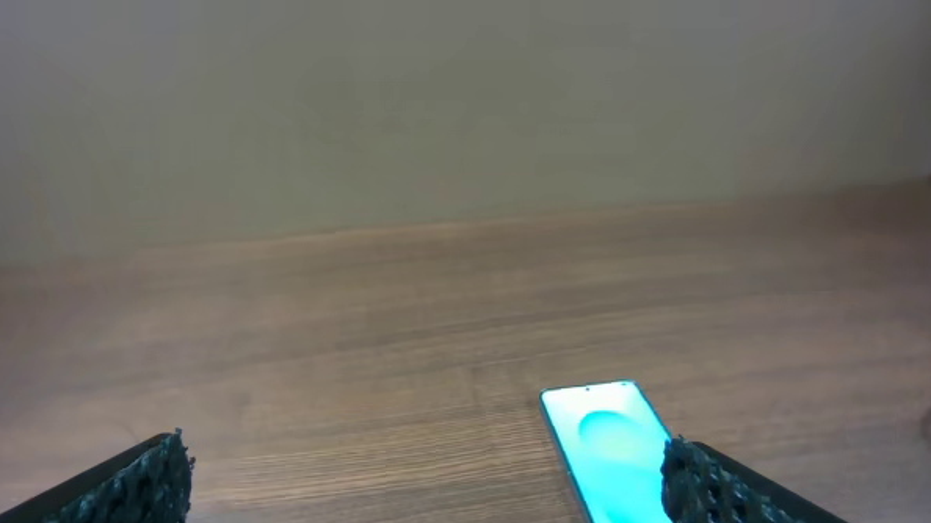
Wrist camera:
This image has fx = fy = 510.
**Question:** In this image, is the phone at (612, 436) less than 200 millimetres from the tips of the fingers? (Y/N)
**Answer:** N

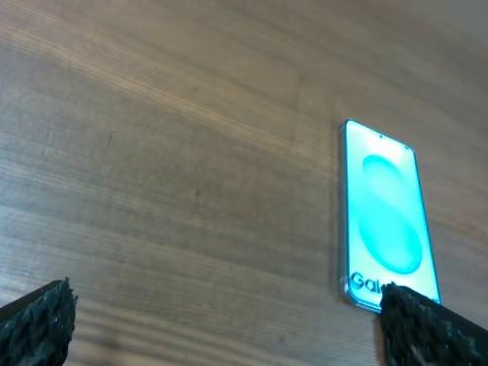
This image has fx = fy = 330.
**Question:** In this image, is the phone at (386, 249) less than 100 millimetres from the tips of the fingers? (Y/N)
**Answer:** N

